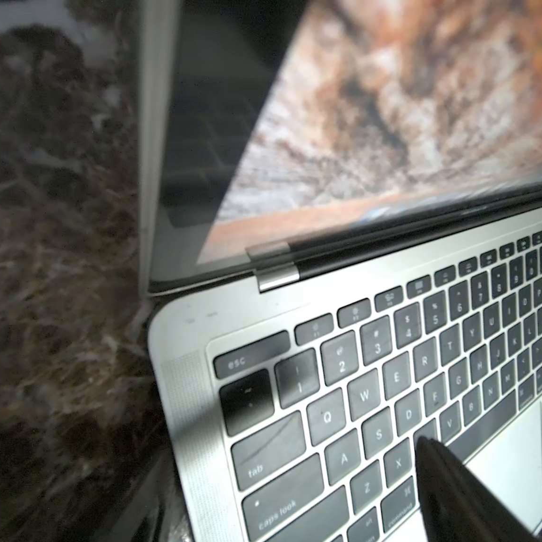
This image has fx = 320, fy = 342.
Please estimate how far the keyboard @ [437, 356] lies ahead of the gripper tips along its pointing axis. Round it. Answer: ~6 cm
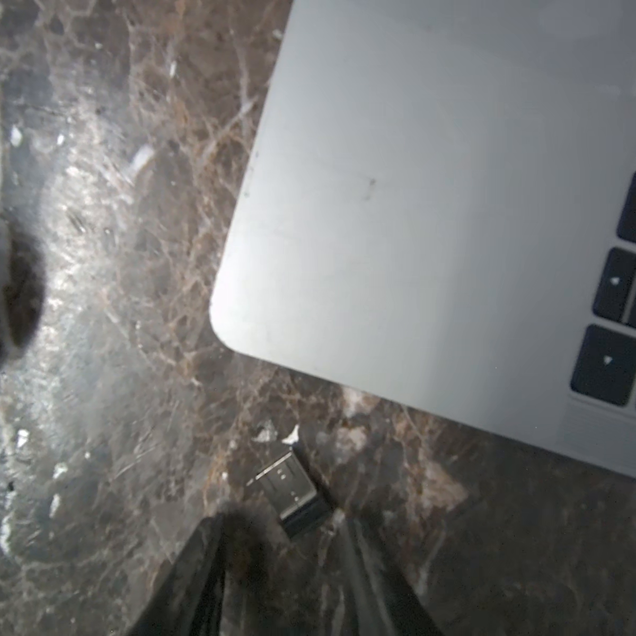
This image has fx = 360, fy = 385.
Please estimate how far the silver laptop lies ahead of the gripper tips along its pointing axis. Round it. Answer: ~3 cm
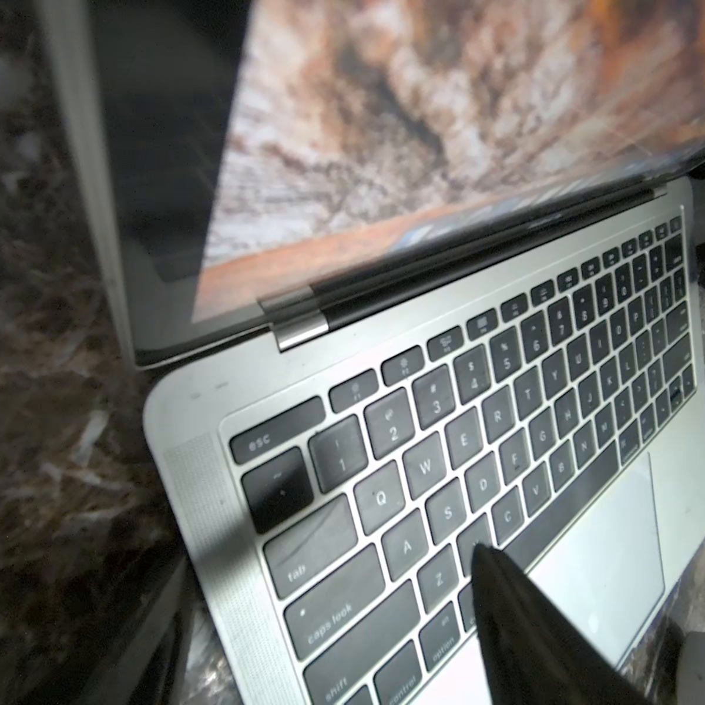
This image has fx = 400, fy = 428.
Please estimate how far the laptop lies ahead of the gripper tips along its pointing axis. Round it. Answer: ~3 cm
